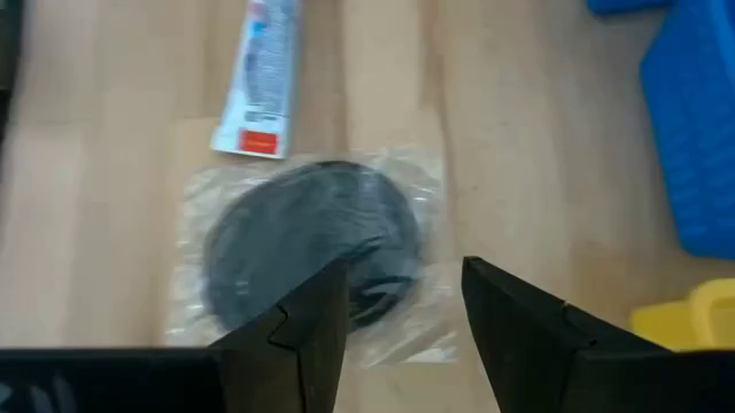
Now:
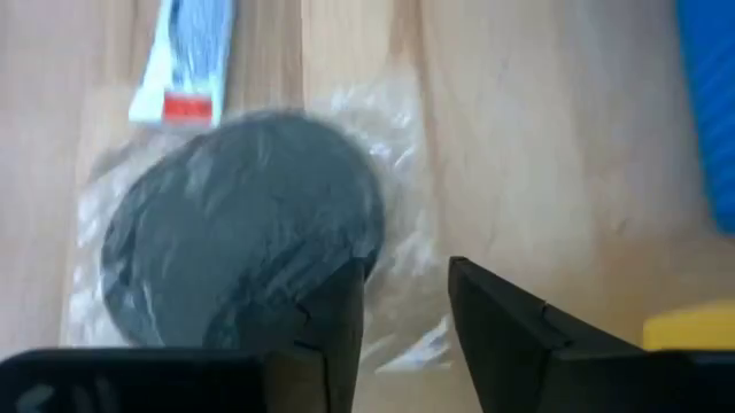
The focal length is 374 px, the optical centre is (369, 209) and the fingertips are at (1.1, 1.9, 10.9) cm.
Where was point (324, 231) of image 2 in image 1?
[371, 250]
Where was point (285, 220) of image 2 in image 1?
[342, 241]
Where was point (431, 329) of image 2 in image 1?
[448, 328]
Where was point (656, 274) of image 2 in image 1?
[621, 281]
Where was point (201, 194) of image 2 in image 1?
[279, 219]
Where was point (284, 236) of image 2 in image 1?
[342, 251]
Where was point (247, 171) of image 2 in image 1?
[312, 199]
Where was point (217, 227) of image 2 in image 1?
[291, 246]
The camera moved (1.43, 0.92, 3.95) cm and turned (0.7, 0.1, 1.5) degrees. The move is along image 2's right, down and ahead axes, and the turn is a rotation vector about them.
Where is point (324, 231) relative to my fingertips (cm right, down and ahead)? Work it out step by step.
Same point in image 1: (371, 250)
Lens distortion: small
Without the rotation = (371, 250) rotated by (-0.7, -0.1, -1.5) degrees = (371, 255)
Parallax in x = 371 - 324 = 47 px
Pixels from centre = 371 - 369 = 2 px
Depth = (focal length * move right - pixels from centre * move ahead) / parallax = (374 * 1.43 - 2 * 3.95) / 47 = (534.82 - 7.9) / 47 = 526.92 / 47 = 11.2 cm
Right of the camera = (x - centre x) * depth / focal length = (324 - 369) * 11.2 / 374 = -1.3 cm
Down from the camera = (y - centre y) * depth / focal length = (231 - 209) * 11.2 / 374 = 0.7 cm
Offset = (right, down, depth) - fingertips = (-1.3, 0.7, 11.2) - (1.1, 1.9, 10.9) = (-2.4, -1.2, 0.3) cm
If I closed now, would that point be between the fingertips? maybe
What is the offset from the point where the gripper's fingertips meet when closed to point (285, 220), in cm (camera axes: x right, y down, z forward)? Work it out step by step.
Same point in image 1: (342, 241)
Lens distortion: small
Without the rotation = (342, 241) rotated by (-0.7, -0.1, -1.5) degrees = (342, 246)
Parallax in x = 342 - 285 = 57 px
Pixels from centre = 342 - 369 = -27 px
Depth = (focal length * move right - pixels from centre * move ahead) / parallax = (374 * 1.43 - (-27) * 3.95) / 57 = (534.82 - (-106.65)) / 57 = 641.47 / 57 = 11.3 cm
Right of the camera = (x - centre x) * depth / focal length = (285 - 369) * 11.3 / 374 = -2.5 cm
Down from the camera = (y - centre y) * depth / focal length = (220 - 209) * 11.3 / 374 = 0.3 cm
Offset = (right, down, depth) - fingertips = (-2.5, 0.3, 11.3) - (1.1, 1.9, 10.9) = (-3.6, -1.6, 0.4) cm
If I closed now, would that point be between the fingertips? maybe
